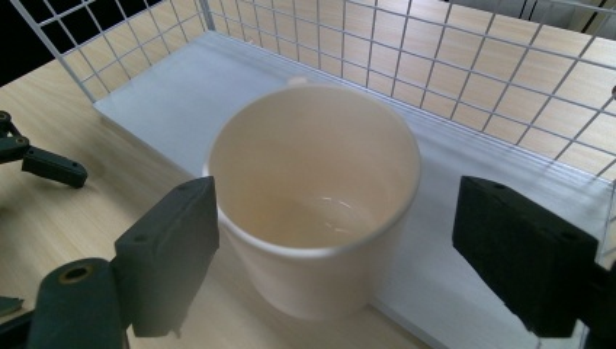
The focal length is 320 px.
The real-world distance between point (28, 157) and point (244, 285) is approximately 0.18m.
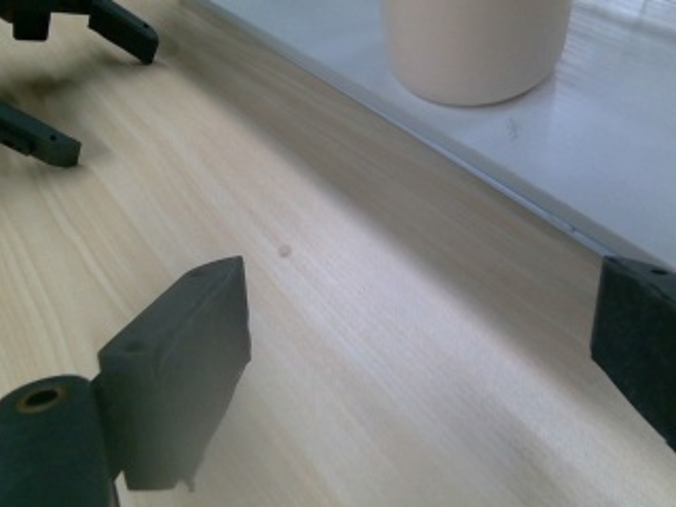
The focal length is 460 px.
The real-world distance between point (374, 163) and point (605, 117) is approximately 0.10m.
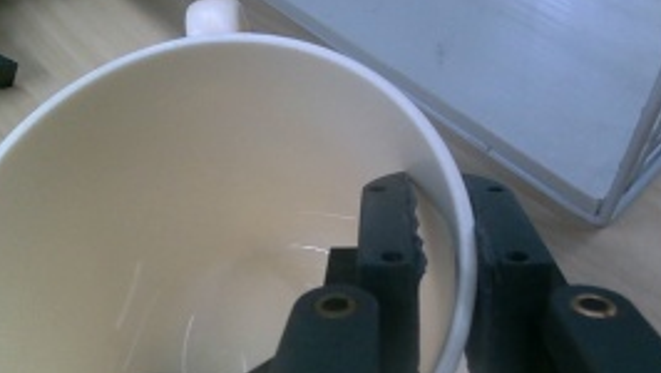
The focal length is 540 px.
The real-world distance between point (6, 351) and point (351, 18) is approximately 0.21m.
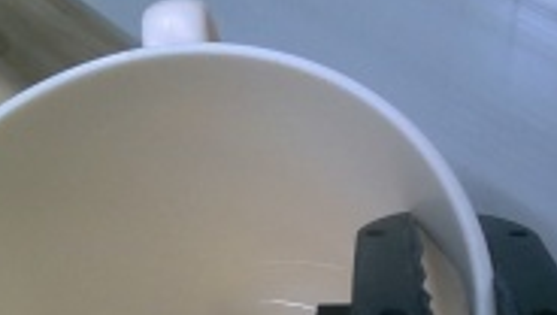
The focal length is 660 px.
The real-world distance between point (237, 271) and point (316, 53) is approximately 0.12m.
